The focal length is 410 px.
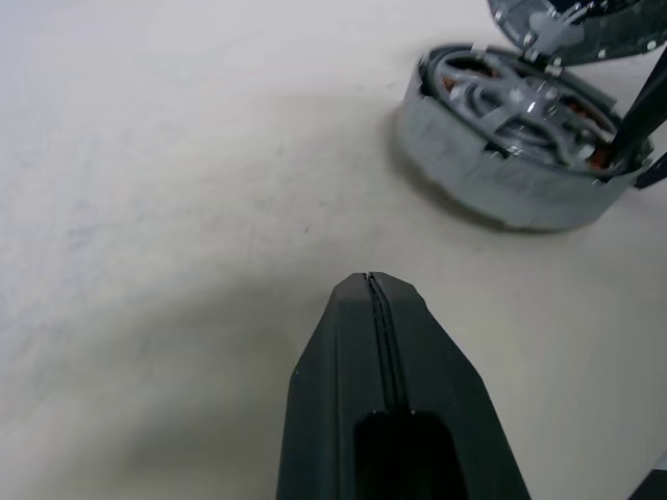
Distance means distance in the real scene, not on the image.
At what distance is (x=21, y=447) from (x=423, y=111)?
160mm

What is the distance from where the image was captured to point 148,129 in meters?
0.196

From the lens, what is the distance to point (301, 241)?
14.7cm

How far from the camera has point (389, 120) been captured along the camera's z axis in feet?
0.651

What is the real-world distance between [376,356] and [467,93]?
0.434 feet

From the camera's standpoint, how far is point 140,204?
0.160m

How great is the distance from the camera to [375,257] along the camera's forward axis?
143 millimetres

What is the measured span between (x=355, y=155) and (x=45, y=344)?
13.2 centimetres

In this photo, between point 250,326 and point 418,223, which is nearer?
point 250,326

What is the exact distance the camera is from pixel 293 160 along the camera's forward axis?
0.178 m

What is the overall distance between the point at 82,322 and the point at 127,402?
33mm

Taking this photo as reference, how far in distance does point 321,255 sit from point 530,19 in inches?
5.61

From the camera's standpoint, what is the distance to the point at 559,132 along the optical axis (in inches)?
6.07

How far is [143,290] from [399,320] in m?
0.095

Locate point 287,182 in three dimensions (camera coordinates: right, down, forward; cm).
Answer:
(-1.9, -2.8, 16.9)

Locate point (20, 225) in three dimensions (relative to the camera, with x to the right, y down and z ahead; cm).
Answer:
(-11.8, -1.0, 15.2)

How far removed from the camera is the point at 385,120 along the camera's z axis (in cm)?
19.9

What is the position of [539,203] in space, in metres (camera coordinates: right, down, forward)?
(0.073, -0.017, 0.145)

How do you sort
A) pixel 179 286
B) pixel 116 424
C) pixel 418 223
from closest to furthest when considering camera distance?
1. pixel 116 424
2. pixel 179 286
3. pixel 418 223

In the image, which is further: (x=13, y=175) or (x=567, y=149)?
(x=13, y=175)

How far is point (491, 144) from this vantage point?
13.9 cm

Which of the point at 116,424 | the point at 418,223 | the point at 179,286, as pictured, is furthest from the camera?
the point at 418,223
